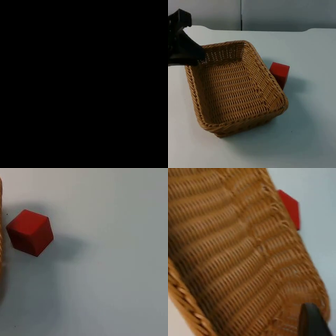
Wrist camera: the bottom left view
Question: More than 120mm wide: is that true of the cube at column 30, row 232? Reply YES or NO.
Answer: NO

